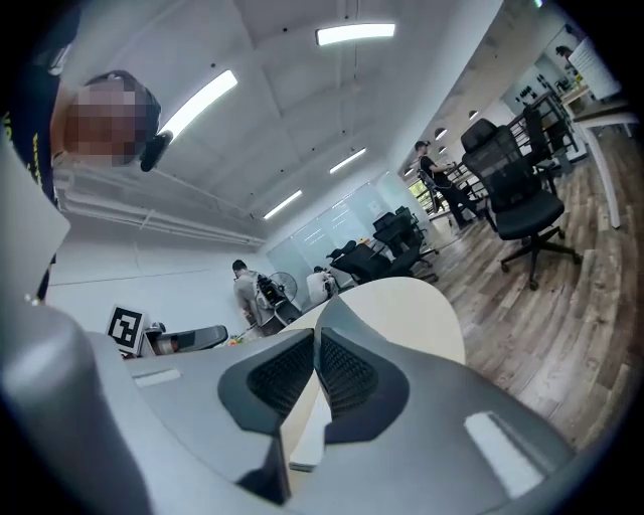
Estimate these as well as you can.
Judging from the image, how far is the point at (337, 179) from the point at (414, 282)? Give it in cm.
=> 518.3 cm
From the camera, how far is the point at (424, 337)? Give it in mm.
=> 219 mm
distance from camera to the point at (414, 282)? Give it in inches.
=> 16.9 in
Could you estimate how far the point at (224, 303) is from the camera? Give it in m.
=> 2.529 m
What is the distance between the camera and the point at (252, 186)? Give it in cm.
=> 367.4 cm
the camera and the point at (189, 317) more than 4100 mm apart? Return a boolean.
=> false
